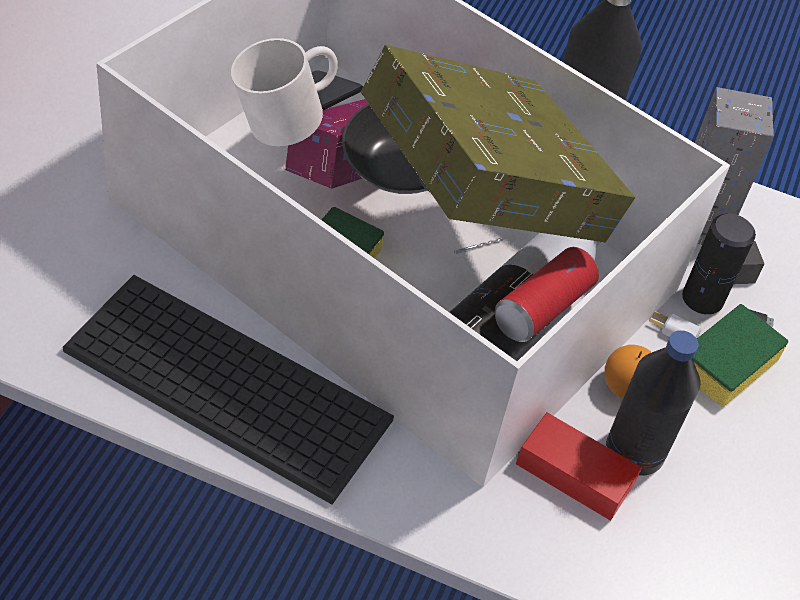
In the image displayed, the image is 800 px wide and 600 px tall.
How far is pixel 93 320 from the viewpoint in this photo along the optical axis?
4.987 ft

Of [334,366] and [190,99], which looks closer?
[334,366]

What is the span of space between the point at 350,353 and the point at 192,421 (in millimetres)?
188

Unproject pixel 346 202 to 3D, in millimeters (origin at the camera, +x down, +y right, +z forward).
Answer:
(-124, -68, 1695)

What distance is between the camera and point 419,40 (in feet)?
5.63

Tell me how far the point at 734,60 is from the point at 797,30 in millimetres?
242

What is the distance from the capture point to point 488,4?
3433mm

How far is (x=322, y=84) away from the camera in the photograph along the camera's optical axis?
1582 millimetres

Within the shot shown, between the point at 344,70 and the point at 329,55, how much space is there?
30.0 centimetres

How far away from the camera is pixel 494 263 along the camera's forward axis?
1.66 m

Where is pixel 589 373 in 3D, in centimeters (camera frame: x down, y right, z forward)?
(8.5, 22.0, 154.3)

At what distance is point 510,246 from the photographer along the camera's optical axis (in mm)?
1677

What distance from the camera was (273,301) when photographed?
1.53m

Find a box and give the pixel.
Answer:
(578, 466)

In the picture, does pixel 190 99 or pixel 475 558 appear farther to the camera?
pixel 190 99

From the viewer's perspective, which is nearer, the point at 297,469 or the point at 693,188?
the point at 297,469

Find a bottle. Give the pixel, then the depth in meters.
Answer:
[656, 403], 1.380 meters

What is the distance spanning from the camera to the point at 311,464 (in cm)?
142.6

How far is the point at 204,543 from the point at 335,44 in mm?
988
